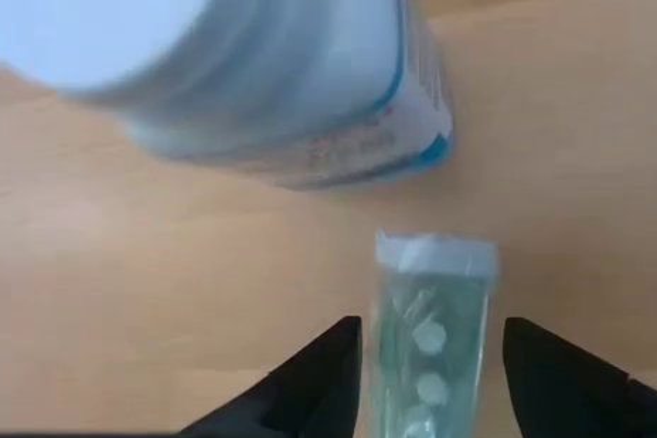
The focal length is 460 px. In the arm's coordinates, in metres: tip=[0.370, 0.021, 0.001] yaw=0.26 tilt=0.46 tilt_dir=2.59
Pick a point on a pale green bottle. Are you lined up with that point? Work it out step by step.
Pale green bottle: pixel (429, 353)
Going straight down, the gripper lands at: (439, 328)
Error right in the picture ≈ -0.002 m
Error up in the picture ≈ -0.007 m
Picture right, in the arm's axes = (cos(yaw), sin(yaw)) = (cos(0.26), sin(0.26)) = (0.966, 0.257)
Picture up, in the arm's axes = (-sin(yaw), cos(yaw)) = (-0.257, 0.966)
Move = error right × picture right + error up × picture up = -0.002 × (0.966, 0.257) + (-0.007) × (-0.257, 0.966) = (0.000, -0.007) m
New position = tip + move = (0.370, 0.021) + (0.000, -0.007) = (0.370, 0.014) m
Length of the move = √(0.000² + (-0.007)²) = 0.007 m
Lined up (within 0.02 m)? 0.007 < 0.02, so yes
